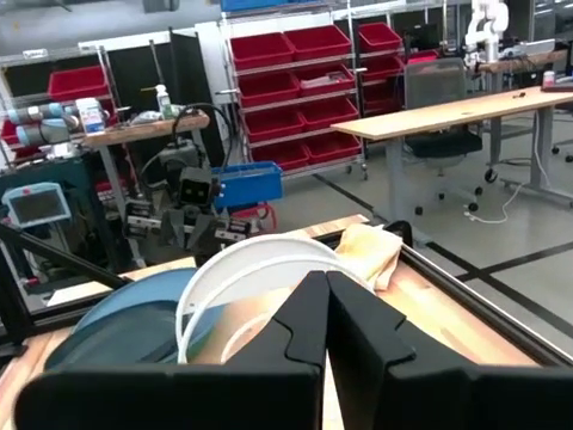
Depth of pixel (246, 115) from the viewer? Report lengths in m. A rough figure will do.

3.6

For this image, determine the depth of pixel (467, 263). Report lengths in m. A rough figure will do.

2.2

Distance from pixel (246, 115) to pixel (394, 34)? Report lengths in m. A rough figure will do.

2.3

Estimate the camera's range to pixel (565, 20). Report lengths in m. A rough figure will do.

4.6

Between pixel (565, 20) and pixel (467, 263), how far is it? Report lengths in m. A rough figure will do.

4.3

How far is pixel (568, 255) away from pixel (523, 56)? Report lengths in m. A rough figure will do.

2.0

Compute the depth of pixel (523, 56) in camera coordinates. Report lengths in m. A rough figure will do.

3.2

